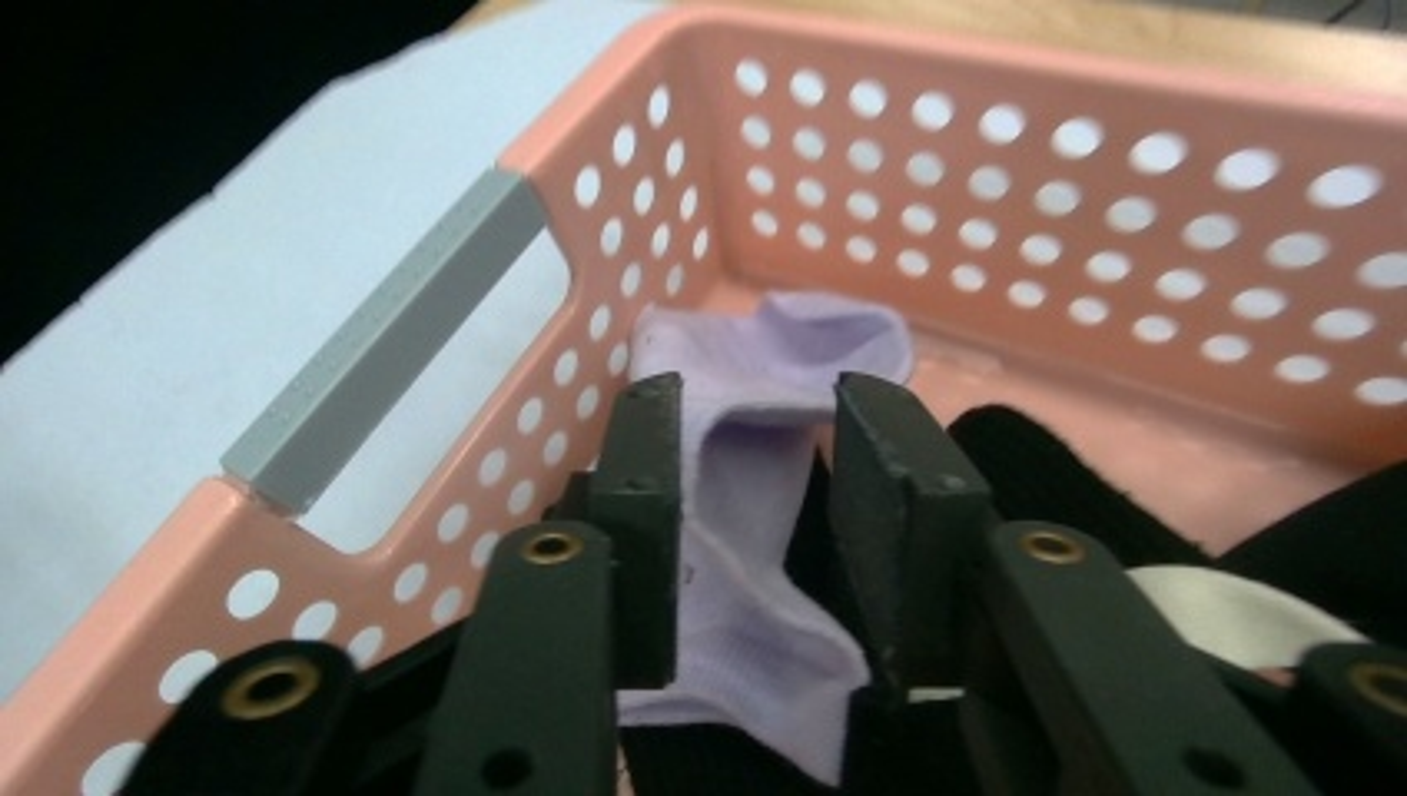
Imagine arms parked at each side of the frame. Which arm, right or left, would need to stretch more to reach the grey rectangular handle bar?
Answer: right
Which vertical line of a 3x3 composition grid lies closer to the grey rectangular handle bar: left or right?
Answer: left
